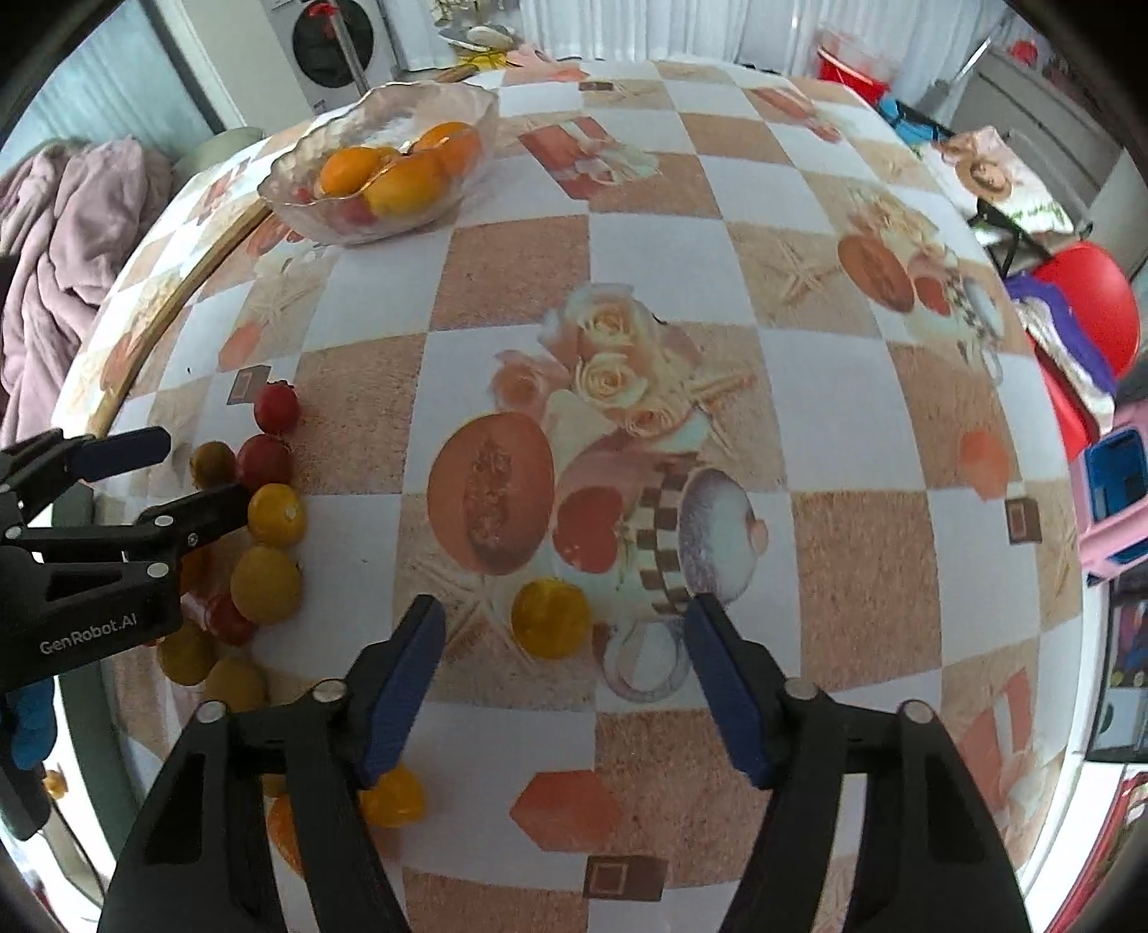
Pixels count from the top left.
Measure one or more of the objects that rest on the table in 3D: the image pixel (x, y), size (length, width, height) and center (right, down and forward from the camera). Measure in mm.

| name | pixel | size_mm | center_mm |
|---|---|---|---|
| red cherry tomato | [223, 620] | [18, 18, 17] | [-122, 55, 117] |
| red cherry tomato | [276, 405] | [18, 18, 15] | [-114, -23, 146] |

